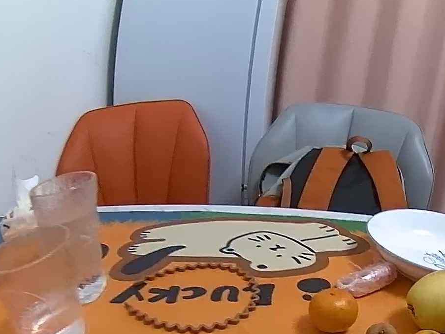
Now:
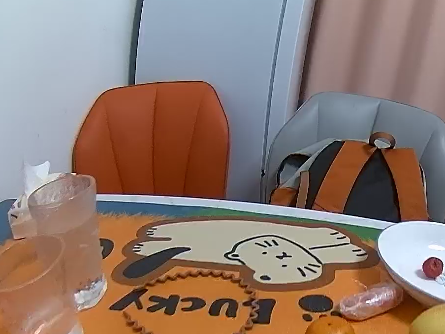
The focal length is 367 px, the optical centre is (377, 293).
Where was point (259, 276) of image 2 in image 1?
[255, 266]
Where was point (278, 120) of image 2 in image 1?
[256, 133]
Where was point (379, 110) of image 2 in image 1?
[353, 116]
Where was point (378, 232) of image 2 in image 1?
[364, 223]
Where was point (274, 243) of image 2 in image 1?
[267, 237]
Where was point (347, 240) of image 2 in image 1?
[336, 232]
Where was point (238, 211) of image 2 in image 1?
[227, 212]
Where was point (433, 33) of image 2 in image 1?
[400, 42]
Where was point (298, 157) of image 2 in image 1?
[278, 166]
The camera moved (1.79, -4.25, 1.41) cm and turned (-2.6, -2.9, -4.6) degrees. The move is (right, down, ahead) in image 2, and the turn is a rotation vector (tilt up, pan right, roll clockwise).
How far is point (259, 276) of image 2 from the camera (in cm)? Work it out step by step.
Match in image 1: (255, 266)
Lens distortion: too large to triangulate
Estimated depth ≈ 40.5 cm
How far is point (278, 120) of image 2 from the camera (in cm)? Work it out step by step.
Match in image 1: (256, 133)
Lens distortion: too large to triangulate
Estimated depth ≈ 101.1 cm
